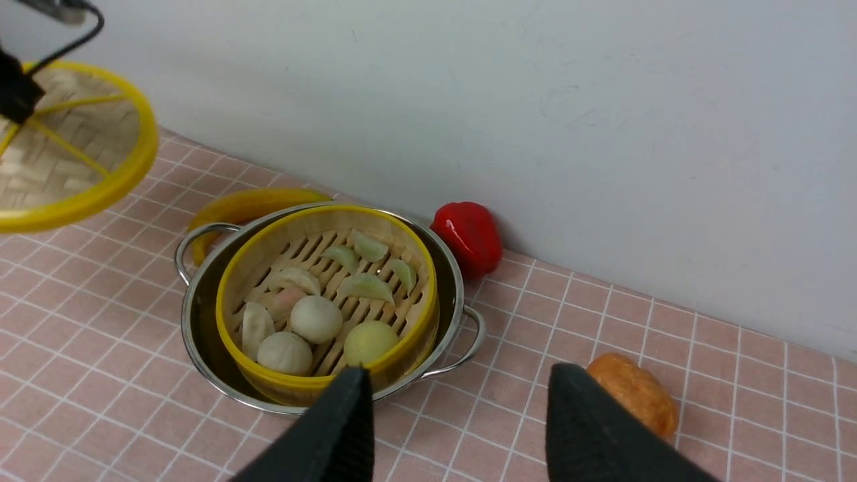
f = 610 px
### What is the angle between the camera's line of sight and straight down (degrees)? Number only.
45

